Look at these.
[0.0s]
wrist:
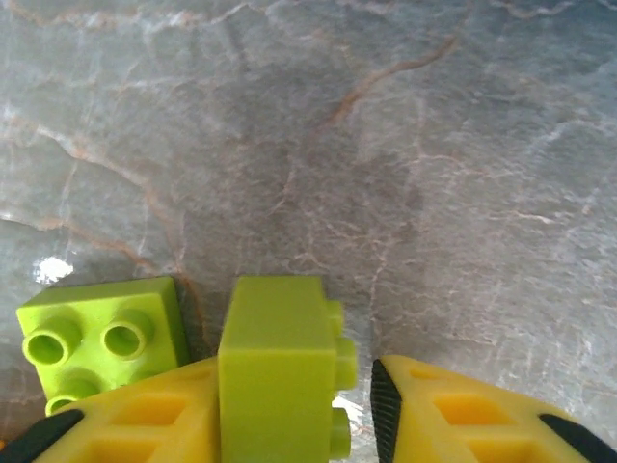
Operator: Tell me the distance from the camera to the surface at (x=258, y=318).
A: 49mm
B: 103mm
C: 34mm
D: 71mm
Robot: D
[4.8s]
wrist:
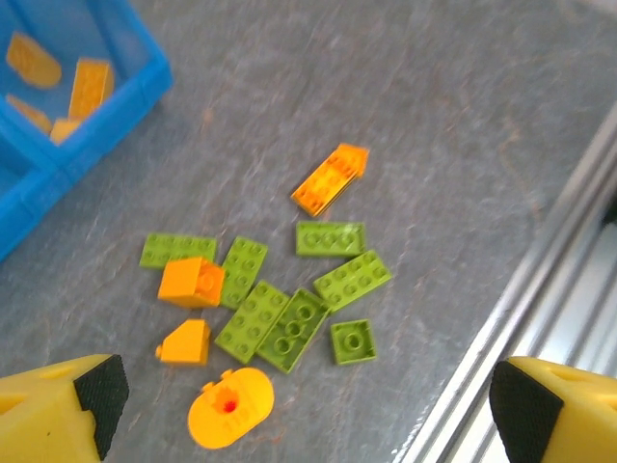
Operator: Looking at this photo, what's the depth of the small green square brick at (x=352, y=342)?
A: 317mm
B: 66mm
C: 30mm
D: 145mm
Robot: A
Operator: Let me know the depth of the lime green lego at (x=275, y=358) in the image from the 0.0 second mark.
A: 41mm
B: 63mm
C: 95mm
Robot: B
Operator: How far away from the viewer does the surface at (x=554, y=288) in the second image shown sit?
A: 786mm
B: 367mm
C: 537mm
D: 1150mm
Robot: B
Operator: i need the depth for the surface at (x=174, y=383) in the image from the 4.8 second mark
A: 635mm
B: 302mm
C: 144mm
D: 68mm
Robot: B
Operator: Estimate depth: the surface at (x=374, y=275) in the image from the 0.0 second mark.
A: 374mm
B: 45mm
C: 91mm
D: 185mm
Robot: C
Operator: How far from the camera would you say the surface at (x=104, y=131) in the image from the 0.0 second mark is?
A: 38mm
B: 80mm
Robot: B
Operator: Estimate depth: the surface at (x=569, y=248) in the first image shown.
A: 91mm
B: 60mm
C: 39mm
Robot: A
